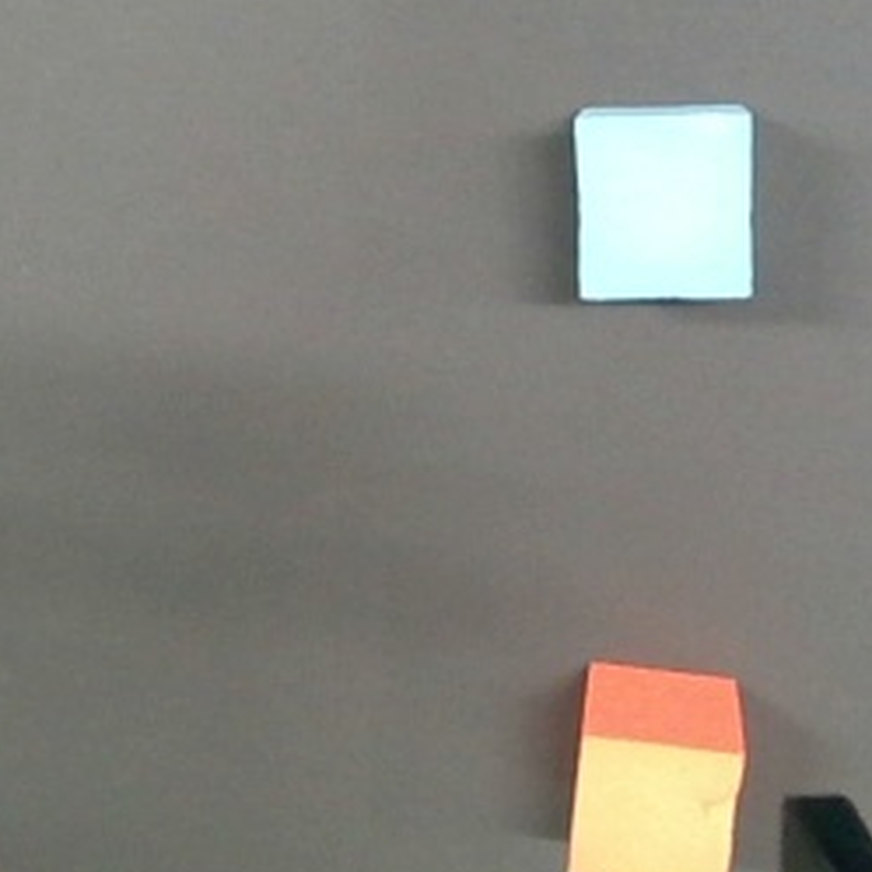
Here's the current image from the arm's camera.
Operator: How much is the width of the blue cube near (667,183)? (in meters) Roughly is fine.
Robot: Best guess: 0.06 meters.
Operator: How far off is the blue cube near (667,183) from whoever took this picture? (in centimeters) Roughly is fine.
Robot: I'd say 46 centimeters.
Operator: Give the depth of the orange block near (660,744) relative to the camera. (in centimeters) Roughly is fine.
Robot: Its depth is about 51 centimeters.
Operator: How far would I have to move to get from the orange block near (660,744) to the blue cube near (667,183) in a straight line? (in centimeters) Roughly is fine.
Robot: Roughly 21 centimeters.
